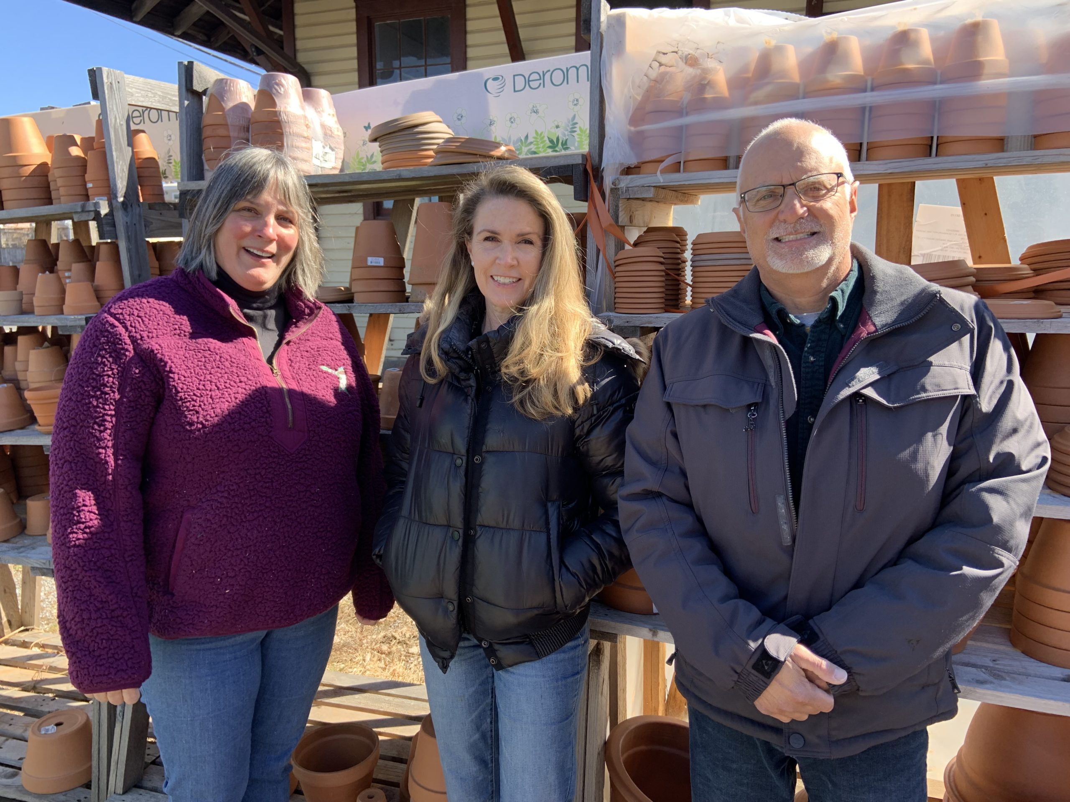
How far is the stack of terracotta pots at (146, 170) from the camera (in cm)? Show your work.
Edges: (140, 129), (153, 202)
Real span ≈ 33.5 cm
Span in the image = √((153 − 140)² + (202 − 129)²) = 74 px
Focal length ≈ 680 px
Distance = focal length × real span / span in the image = 680 × 33.5 / 74 = 307.8 cm
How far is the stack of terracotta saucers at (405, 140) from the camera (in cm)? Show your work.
Edges: (379, 150), (452, 130)
Real span ≈ 28.5 cm
Span in the image = √((452 − 379)² + (150 − 130)²) = 76 px
Distance = focal length × real span / span in the image = 680 × 28.5 / 76 = 255.0 cm
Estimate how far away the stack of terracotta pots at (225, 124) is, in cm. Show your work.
Edges: (223, 77), (210, 171)
Real span ≈ 38.1 cm
Span in the image = √((223 − 210)² + (171 − 77)²) = 95 px
Distance = focal length × real span / span in the image = 680 × 38.1 / 95 = 272.7 cm
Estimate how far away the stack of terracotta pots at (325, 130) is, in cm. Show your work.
Edges: (319, 88), (331, 174)
Real span ≈ 36.6 cm
Span in the image = √((331 − 319)² + (174 − 88)²) = 87 px
Distance = focal length × real span / span in the image = 680 × 36.6 / 87 = 286.1 cm
